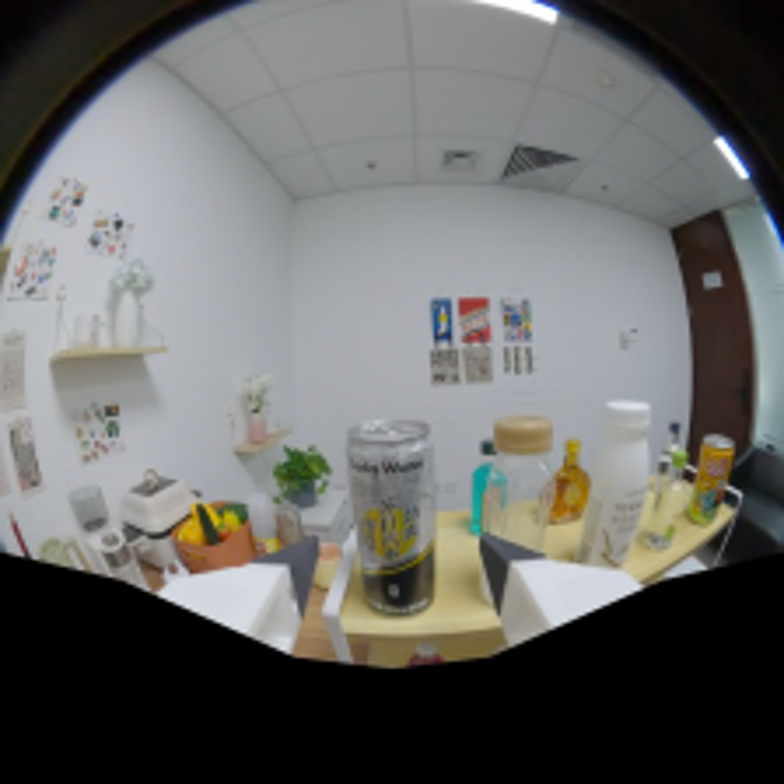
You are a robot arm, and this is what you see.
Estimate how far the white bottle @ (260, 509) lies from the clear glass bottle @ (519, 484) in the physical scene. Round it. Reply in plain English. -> Roughly 64 centimeters in a straight line.
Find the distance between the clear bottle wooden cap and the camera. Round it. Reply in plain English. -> That's 17 centimeters.
